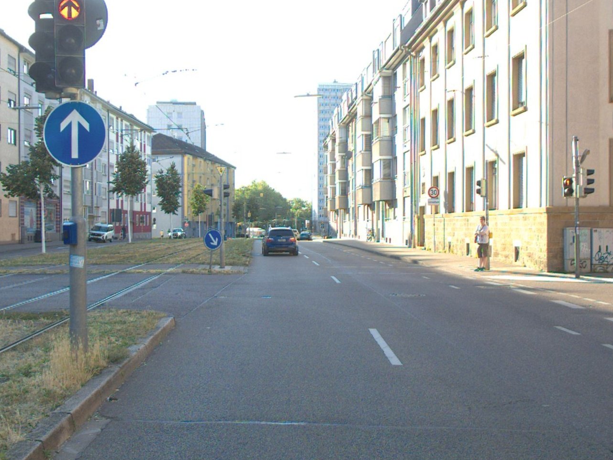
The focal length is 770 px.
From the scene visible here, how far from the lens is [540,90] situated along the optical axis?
26043 mm

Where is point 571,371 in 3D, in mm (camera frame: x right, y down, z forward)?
(2900, 1473, 8563)

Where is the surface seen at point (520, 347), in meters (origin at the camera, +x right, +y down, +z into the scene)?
(2.77, 1.45, 10.10)

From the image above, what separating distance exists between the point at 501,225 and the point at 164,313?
20.8 m

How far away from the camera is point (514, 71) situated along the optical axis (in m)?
28.8

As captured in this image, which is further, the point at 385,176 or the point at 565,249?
the point at 385,176

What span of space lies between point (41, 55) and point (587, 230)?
21366 mm

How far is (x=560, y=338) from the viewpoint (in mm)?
10794

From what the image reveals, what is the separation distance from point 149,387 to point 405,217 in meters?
42.8

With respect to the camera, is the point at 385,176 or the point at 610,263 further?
the point at 385,176

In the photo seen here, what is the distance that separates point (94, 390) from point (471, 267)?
2250 centimetres

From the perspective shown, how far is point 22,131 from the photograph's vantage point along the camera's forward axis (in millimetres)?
64025

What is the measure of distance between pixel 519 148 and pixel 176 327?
19912 mm

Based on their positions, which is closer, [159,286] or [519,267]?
[159,286]

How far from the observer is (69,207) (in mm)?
78182

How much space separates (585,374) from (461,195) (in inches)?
1104

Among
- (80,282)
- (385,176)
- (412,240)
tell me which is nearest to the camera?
(80,282)

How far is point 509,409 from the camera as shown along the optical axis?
661 centimetres

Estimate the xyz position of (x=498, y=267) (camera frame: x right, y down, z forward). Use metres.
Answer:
(6.62, 1.24, 26.92)

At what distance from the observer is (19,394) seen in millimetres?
6324

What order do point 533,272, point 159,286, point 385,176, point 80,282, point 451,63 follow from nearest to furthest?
1. point 159,286
2. point 80,282
3. point 533,272
4. point 451,63
5. point 385,176

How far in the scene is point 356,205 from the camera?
73.9 m

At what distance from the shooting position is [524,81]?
1089 inches
